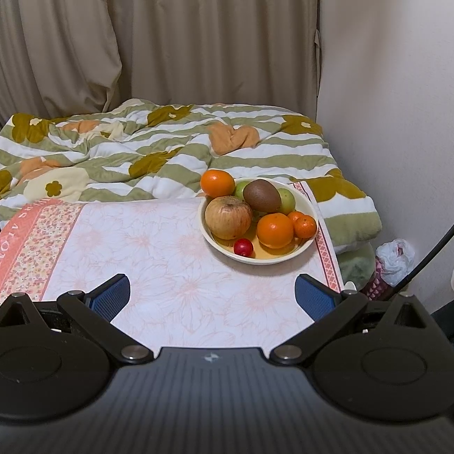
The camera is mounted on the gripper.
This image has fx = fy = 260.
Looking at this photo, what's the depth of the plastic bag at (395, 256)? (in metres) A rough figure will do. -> Maybe 0.66 m.
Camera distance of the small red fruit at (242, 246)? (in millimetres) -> Its depth is about 378 mm.
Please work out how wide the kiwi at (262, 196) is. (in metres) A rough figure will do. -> 0.06 m
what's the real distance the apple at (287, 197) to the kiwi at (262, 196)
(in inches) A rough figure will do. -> 2 in
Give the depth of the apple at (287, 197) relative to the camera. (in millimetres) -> Roughly 417 mm.
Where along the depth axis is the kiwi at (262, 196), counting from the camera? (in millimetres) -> Approximately 389 mm.
